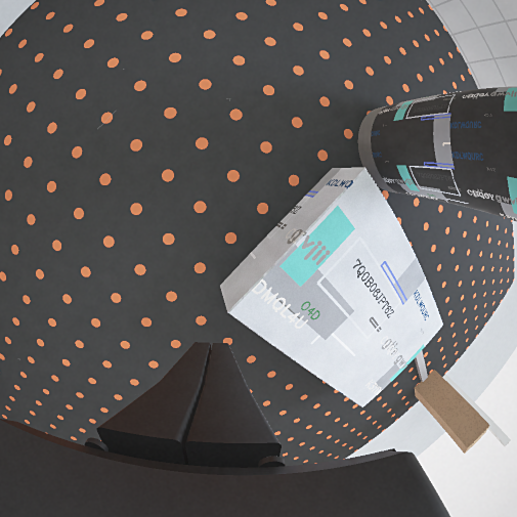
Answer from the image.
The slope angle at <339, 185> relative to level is 90°.
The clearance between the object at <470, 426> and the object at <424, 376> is 0.008 m.
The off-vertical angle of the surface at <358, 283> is 90°.
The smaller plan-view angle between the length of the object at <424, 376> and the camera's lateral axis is 52°.
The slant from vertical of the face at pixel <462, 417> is 0°.
